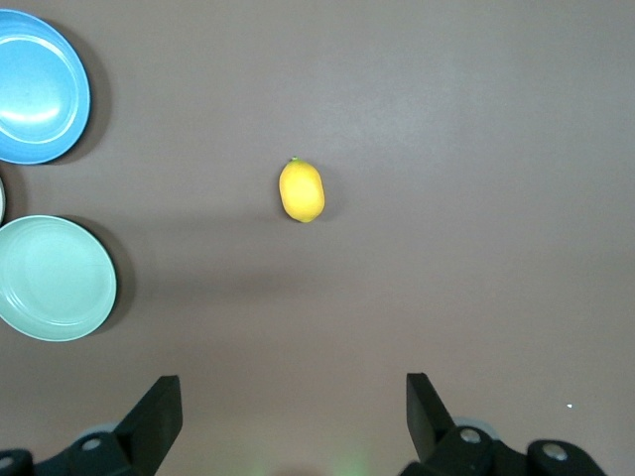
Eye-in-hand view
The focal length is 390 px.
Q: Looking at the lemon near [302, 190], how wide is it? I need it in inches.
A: 2 in.
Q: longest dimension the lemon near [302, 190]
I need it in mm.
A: 92 mm.
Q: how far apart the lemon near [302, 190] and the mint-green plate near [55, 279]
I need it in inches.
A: 16 in.
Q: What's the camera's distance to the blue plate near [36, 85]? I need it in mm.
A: 531 mm.
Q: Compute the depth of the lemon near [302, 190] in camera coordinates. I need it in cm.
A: 51 cm.
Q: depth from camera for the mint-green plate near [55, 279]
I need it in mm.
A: 586 mm.
